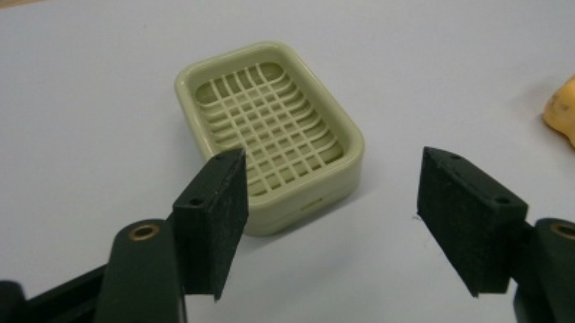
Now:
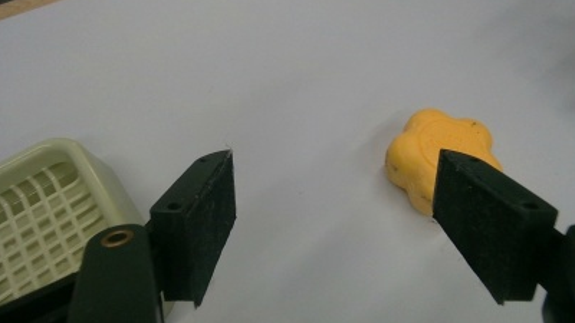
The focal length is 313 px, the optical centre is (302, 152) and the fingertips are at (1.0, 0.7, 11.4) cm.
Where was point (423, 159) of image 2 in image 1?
out of view
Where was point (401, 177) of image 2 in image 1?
[570, 116]
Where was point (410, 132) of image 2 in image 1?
out of view
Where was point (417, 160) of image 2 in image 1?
out of view
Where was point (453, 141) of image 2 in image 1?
out of view
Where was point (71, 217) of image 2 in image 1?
[279, 102]
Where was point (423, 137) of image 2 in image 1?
out of view
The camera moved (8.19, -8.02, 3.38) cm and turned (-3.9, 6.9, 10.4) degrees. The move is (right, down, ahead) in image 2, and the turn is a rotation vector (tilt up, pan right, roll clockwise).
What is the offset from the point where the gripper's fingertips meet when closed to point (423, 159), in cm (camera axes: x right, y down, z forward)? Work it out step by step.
Same point in image 1: out of view, so can't triangulate
Depth by eye ≈ 17.1 cm
Right of the camera = (x - centre x) * depth / focal length = (423 - 302) * 17.1 / 313 = 6.6 cm
Down from the camera = (y - centre y) * depth / focal length = (159 - 152) * 17.1 / 313 = 0.4 cm
From the fingertips = (right, down, depth) - fingertips = (6.6, 0.4, 17.1) - (1.0, 0.7, 11.4) = (5.6, -0.3, 5.7) cm
Would the fingertips close on that exact spot? no
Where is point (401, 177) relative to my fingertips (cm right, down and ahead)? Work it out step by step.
Same point in image 1: (570, 116)
Lens distortion: small
Corrected for the turn = (570, 116) rotated by (3.9, -6.9, -10.4) degrees = (502, 57)
Parallax in y = 57 - 177 = -120 px
Pixels from centre = 57 - 152 = -95 px
Depth = (focal length * move down - pixels from centre * move ahead) / parallax = (313 * (-8.02) - (-95) * 3.38) / (-120) = (-2510.26 - (-321.1)) / (-120) = -2189.16 / (-120) = 18.2 cm
Right of the camera = (x - centre x) * depth / focal length = (401 - 302) * 18.2 / 313 = 5.8 cm
Down from the camera = (y - centre y) * depth / focal length = (177 - 152) * 18.2 / 313 = 1.5 cm
From the fingertips = (right, down, depth) - fingertips = (5.8, 1.5, 18.2) - (1.0, 0.7, 11.4) = (4.8, 0.8, 6.8) cm
Would the fingertips close on that exact spot? no
